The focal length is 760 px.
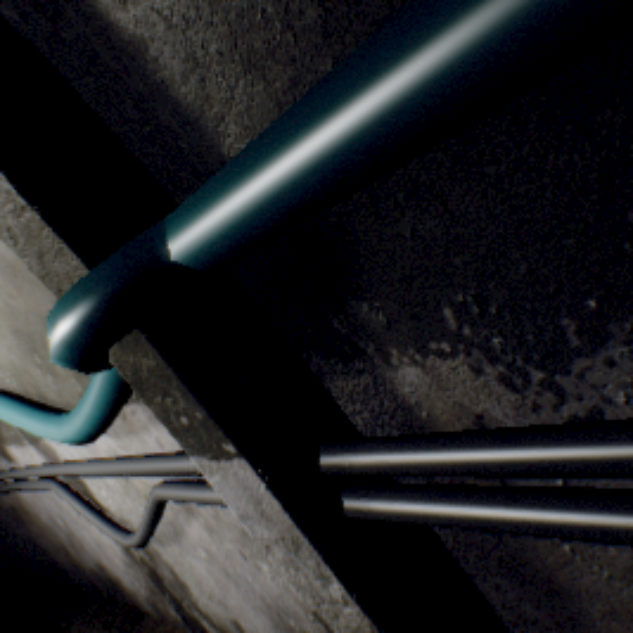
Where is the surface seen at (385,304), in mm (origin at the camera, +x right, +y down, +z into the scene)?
(105, -23, 1211)

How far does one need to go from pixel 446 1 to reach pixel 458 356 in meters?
0.64

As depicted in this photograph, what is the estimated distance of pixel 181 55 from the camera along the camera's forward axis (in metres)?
1.11

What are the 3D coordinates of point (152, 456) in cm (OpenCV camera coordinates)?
(-52, 43, 238)

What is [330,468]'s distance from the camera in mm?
1442

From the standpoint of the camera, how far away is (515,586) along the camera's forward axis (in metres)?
1.50

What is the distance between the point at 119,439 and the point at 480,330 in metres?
2.00

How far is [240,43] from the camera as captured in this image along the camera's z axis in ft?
3.33

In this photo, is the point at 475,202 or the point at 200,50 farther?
the point at 200,50

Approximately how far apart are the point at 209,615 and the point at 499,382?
2779mm

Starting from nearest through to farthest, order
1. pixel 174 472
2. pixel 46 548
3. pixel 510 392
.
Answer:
pixel 510 392 < pixel 174 472 < pixel 46 548

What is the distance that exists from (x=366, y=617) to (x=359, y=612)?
17mm

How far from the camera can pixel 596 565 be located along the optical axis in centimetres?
128

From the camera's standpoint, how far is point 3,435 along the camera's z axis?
459cm

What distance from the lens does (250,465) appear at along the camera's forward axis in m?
1.41

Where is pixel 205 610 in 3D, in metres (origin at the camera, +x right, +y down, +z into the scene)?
(-0.52, 1.31, 3.53)

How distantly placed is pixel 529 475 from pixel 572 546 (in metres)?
0.32

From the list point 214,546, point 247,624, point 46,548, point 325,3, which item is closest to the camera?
point 325,3

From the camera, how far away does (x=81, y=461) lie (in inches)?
126

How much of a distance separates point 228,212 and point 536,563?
85cm

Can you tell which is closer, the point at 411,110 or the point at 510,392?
the point at 411,110

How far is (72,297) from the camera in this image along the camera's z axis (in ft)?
4.28

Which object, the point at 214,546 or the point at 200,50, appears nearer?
the point at 200,50
